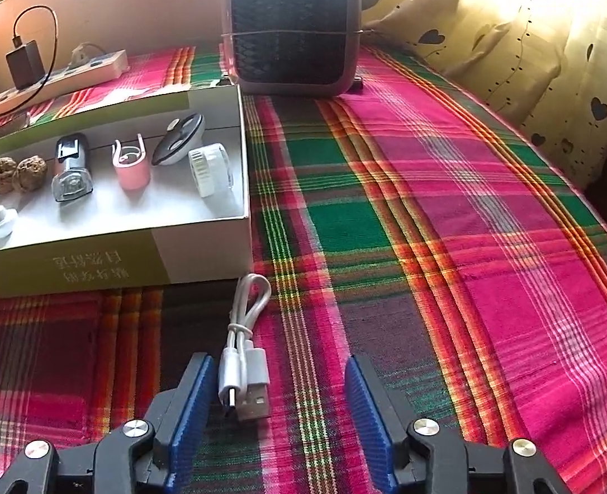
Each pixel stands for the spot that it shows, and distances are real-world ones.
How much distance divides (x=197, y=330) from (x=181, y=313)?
0.036 feet

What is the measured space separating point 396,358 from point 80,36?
25.71 inches

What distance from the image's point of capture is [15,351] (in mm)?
114

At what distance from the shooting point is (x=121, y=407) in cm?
10.7

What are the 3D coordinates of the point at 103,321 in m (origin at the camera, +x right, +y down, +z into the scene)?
(-0.088, 0.032, 0.131)

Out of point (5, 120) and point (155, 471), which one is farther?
point (5, 120)

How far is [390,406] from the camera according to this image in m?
0.08

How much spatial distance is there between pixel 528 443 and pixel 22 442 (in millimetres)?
176

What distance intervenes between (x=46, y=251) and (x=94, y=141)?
0.481 feet

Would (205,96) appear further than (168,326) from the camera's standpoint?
Yes

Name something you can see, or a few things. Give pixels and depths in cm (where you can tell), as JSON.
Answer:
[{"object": "coiled white USB cable", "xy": [247, 348]}, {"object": "small heater", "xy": [292, 26], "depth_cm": 24.0}]

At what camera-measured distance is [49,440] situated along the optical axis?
0.298ft

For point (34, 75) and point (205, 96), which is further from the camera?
point (34, 75)

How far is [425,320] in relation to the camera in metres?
0.14

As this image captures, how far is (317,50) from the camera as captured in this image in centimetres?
25.3

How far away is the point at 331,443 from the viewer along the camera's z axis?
0.10 meters

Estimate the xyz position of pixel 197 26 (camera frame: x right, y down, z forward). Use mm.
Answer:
(-165, -367, 463)

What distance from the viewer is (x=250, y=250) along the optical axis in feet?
0.45
